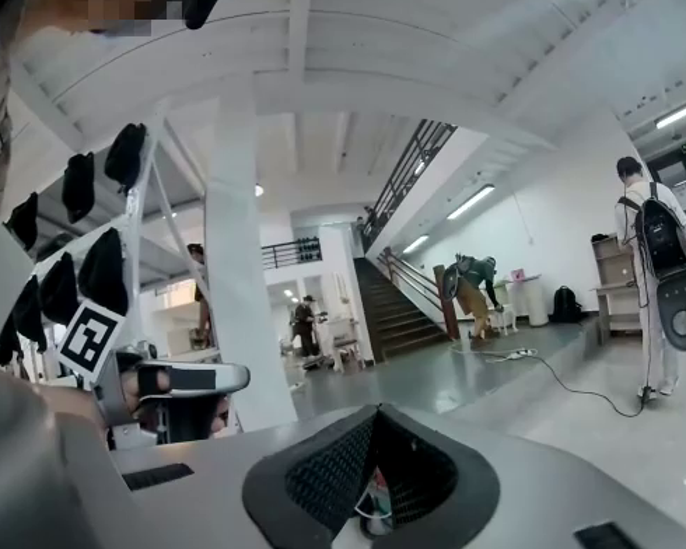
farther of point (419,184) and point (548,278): point (419,184)
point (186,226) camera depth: 665 centimeters
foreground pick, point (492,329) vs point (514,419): point (514,419)
